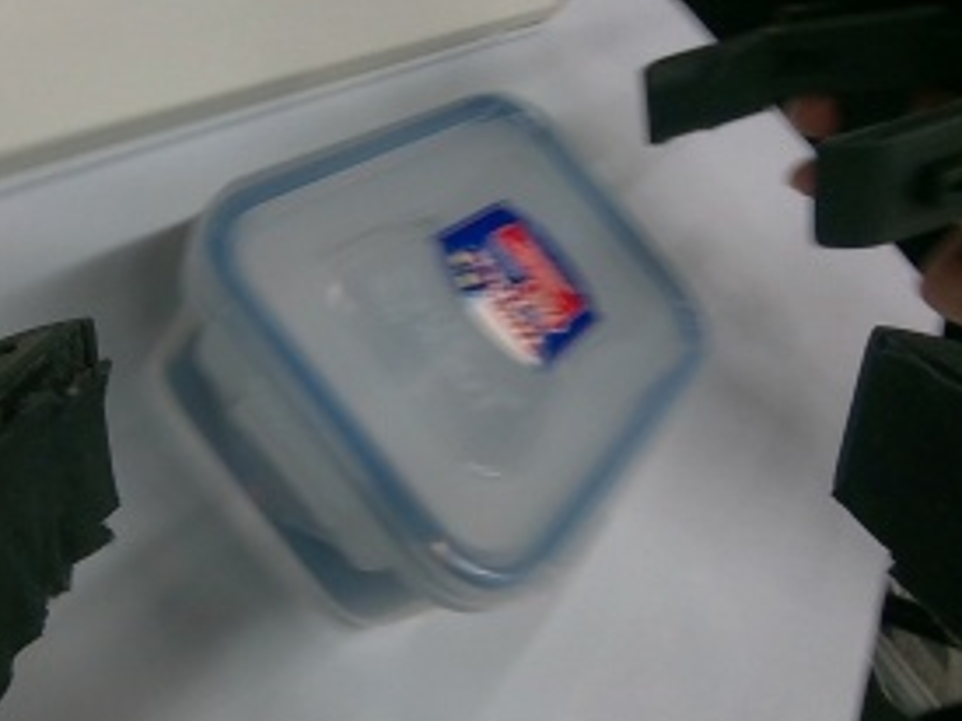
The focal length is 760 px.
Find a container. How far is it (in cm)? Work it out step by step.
Position in the image: (432, 351)
Opposite edges: (273, 168), (583, 529)
Span in the image = sqrt((583 - 273)^2 + (529 - 168)^2) = 476 px
Actual span ≈ 9.2 cm
Distance from the camera = focal length * actual span / span in the image = 760 * 9.2 / 476 = 14.7 cm
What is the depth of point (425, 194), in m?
0.17
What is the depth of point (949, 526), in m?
0.07
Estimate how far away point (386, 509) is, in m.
0.12
